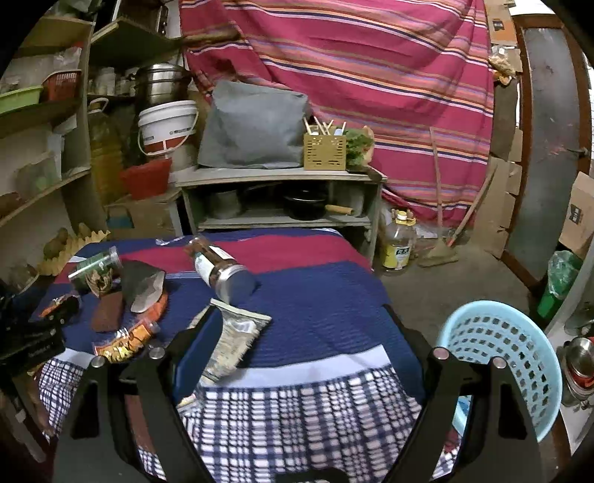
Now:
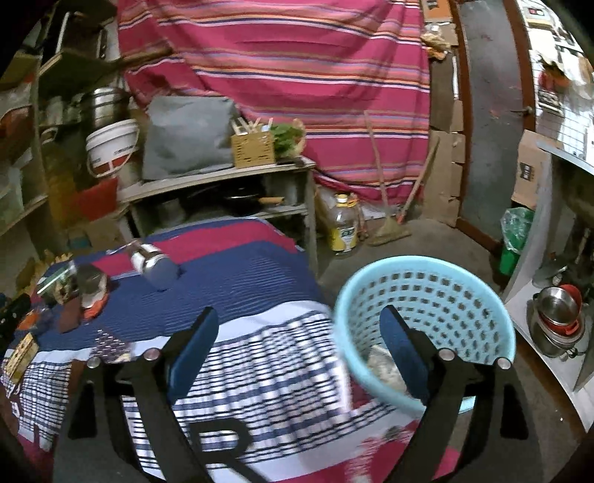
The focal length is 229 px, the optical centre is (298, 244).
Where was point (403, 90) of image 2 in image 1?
[468, 111]
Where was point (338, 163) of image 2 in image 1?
[399, 177]
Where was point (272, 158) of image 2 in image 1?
[343, 165]
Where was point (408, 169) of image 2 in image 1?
[464, 194]
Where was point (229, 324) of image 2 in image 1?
[326, 361]
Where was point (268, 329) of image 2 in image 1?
[371, 372]
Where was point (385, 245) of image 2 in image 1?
[433, 268]
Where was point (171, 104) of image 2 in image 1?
[238, 91]
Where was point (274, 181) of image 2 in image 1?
[338, 188]
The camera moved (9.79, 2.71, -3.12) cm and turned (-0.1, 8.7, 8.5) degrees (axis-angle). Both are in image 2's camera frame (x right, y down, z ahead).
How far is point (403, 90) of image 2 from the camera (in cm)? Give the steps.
Match in image 1: (468, 111)
Lens distortion: too large to triangulate
Depth: about 110.9 cm
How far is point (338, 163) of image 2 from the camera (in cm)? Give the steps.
Match in image 1: (399, 177)
Lens distortion: too large to triangulate
Depth: about 128.0 cm
